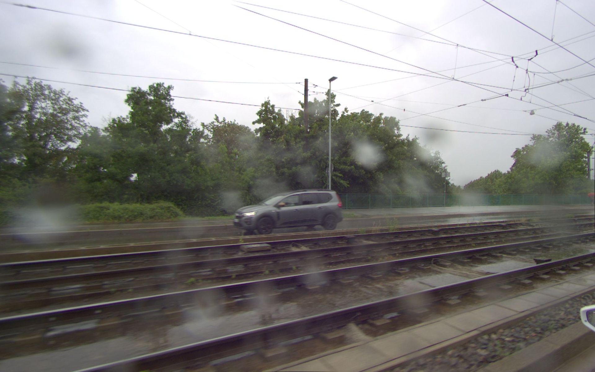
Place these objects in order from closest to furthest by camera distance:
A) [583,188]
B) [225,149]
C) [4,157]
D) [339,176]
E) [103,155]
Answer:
1. [4,157]
2. [103,155]
3. [339,176]
4. [225,149]
5. [583,188]

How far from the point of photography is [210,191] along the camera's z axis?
22214 mm

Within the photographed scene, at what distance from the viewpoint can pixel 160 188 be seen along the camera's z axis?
2091 centimetres

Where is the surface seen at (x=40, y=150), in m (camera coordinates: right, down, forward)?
(-25.35, -3.58, 29.80)

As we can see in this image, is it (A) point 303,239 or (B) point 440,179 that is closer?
(A) point 303,239

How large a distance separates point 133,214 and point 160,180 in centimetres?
612

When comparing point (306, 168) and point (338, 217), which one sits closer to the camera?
point (338, 217)

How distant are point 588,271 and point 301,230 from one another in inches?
283

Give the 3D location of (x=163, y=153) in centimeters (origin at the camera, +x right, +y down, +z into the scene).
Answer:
(-1128, -273, 2530)

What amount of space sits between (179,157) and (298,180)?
30.6ft

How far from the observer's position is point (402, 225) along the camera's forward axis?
1182cm

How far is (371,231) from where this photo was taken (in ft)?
35.8

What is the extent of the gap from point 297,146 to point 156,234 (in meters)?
13.2

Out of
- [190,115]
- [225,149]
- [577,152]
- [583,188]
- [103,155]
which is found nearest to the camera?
[103,155]

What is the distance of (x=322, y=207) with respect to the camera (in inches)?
487

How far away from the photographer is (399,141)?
27.3 m

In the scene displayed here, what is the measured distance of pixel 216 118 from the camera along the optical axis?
36.4 m

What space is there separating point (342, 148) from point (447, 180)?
40.2 meters

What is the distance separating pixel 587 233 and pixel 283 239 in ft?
36.1

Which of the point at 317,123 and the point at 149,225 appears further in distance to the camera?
the point at 317,123

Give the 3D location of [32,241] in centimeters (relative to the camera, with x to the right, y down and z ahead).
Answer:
(-1055, 201, 1205)

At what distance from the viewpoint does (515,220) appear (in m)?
14.7

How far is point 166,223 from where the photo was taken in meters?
14.6
